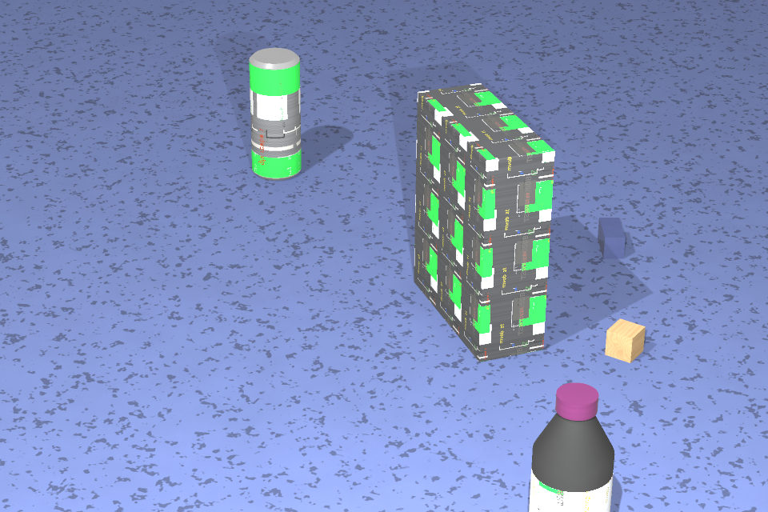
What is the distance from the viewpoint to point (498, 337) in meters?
1.641

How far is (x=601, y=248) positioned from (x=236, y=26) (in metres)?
0.733

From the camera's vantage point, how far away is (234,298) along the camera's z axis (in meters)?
1.744

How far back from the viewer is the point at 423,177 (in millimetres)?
1703

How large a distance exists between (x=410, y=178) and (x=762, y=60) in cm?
55.9

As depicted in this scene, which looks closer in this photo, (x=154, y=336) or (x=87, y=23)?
(x=154, y=336)

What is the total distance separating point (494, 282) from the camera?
161.2 centimetres

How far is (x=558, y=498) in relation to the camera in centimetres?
131.5

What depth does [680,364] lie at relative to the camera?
164.7cm

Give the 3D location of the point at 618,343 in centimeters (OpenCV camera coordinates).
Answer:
(20.9, 7.8, 164.7)

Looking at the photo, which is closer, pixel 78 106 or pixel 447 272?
pixel 447 272

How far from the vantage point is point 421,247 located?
1740mm

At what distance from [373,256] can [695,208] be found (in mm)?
354

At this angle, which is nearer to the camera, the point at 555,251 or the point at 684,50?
the point at 555,251

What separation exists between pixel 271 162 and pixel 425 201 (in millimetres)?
298

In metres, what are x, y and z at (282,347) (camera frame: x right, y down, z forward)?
(-0.092, 0.083, 1.666)

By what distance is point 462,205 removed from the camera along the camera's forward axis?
1.621 m
